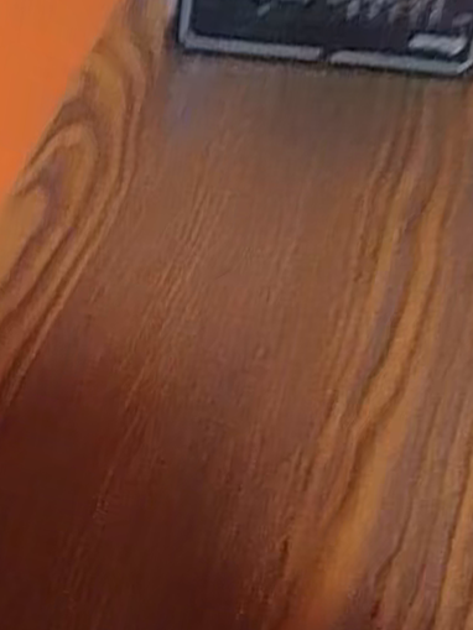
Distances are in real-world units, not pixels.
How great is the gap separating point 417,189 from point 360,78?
10.2cm

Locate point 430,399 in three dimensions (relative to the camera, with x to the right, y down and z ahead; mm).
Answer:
(70, 32, 355)

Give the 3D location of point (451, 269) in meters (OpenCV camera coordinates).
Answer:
(0.085, -0.017, 0.397)

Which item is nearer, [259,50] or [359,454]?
[359,454]

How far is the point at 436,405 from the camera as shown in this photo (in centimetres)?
35.3

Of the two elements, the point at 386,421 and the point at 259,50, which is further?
the point at 259,50

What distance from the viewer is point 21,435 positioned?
305mm

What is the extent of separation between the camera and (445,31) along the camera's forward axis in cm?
46.8

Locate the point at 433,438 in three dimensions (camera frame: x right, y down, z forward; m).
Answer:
(0.070, 0.045, 0.343)

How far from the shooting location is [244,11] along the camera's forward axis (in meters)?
0.48

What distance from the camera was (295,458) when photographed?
33.1cm

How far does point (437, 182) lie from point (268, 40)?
0.12m

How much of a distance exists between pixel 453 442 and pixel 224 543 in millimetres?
94

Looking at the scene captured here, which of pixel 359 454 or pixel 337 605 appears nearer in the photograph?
pixel 337 605

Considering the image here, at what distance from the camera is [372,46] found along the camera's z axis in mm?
482

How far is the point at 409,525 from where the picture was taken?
317mm

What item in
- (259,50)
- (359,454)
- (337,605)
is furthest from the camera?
(259,50)

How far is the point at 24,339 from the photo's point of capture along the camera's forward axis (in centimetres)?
31.7

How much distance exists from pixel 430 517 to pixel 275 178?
0.542 ft

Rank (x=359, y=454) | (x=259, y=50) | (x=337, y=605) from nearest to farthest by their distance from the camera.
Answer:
(x=337, y=605) < (x=359, y=454) < (x=259, y=50)

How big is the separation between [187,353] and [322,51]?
7.87 inches

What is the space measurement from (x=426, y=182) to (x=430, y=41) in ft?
0.30

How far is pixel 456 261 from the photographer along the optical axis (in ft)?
1.31
